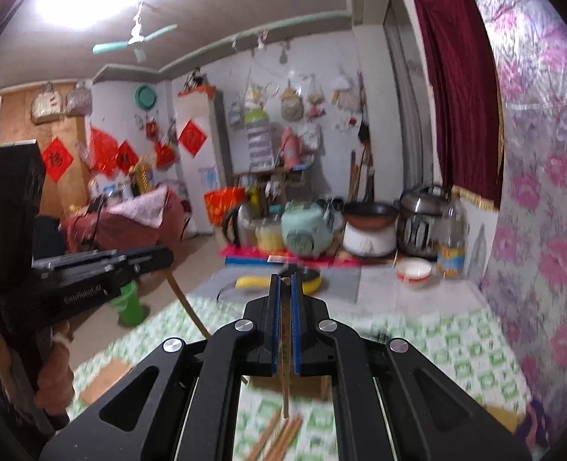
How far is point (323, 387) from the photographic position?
1.007 feet

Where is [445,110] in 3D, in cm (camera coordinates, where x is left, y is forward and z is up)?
(-68.9, 69.3, 50.3)

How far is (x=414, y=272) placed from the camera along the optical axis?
2.040 feet

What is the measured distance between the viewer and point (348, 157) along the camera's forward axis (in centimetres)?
224.5

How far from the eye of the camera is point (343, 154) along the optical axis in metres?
2.248

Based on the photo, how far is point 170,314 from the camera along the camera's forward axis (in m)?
0.628

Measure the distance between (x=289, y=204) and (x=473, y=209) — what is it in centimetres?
78.8

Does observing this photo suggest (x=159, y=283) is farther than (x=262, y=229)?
Yes

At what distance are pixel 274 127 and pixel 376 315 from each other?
7.433 feet

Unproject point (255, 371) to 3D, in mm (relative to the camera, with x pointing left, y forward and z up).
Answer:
(10, 67, -48)

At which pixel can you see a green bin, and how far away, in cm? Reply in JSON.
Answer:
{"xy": [132, 304], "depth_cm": 122.9}

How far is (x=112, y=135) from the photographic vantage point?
1797 mm

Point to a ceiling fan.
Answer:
(138, 40)

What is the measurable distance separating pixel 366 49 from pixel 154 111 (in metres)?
2.717

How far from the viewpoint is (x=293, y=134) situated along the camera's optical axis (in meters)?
1.979

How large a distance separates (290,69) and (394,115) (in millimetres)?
1193

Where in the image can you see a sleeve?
(9, 412)

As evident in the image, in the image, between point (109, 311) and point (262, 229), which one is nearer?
point (262, 229)

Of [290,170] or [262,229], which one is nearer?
[262,229]

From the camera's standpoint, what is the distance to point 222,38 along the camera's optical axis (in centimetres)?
166.2
